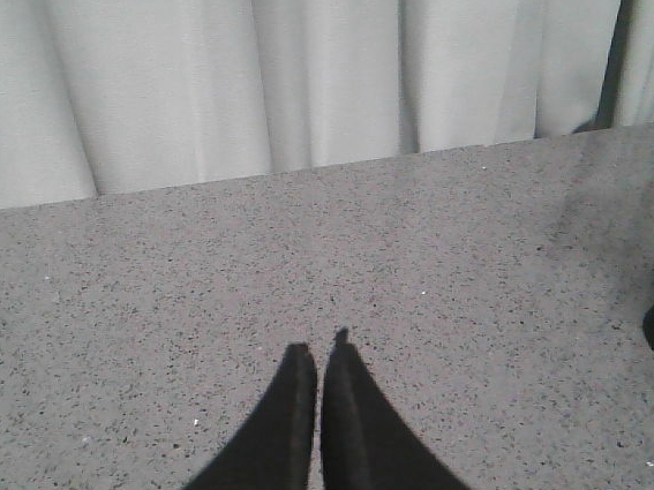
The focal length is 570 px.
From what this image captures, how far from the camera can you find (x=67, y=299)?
1.294 ft

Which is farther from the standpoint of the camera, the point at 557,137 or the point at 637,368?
the point at 557,137

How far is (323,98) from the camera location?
509 millimetres

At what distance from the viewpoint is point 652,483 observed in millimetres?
287

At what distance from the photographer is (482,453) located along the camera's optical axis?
0.987 ft

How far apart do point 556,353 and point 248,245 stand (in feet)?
0.758

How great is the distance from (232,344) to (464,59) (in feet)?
1.115

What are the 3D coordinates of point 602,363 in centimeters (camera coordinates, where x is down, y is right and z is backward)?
(7.1, 16.5, -34.9)

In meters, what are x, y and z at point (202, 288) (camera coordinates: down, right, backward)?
(0.031, -0.088, -0.404)

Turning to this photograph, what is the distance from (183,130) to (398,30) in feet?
0.703

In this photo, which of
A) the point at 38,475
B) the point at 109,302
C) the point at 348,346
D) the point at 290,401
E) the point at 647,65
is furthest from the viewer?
the point at 647,65

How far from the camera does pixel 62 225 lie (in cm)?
46.6

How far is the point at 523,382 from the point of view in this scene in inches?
13.31

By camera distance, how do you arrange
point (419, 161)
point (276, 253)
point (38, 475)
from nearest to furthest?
point (38, 475), point (276, 253), point (419, 161)

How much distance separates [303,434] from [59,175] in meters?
0.469

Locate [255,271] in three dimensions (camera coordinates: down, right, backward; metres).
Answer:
(0.020, -0.053, -0.420)

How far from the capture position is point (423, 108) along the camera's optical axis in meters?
0.555

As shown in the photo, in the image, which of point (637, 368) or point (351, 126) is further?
point (351, 126)

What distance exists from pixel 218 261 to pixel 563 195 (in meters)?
0.307

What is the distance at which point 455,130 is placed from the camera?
1.868ft

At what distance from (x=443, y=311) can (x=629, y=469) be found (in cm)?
13.6

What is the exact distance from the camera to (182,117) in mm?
487

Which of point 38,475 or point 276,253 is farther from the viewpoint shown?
point 276,253
